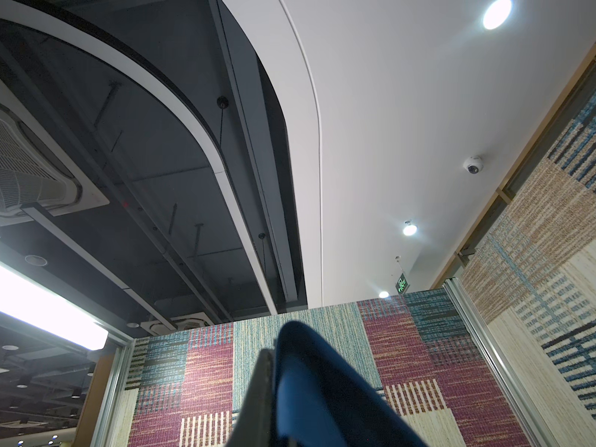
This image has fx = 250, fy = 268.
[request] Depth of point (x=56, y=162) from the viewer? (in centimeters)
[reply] 154.1
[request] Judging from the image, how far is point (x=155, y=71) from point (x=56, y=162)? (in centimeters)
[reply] 97.1
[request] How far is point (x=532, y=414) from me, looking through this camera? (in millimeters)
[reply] 609
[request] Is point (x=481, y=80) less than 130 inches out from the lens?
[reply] yes
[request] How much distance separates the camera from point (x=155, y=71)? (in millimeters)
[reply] 1266
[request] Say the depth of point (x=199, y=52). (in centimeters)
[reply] 196.5
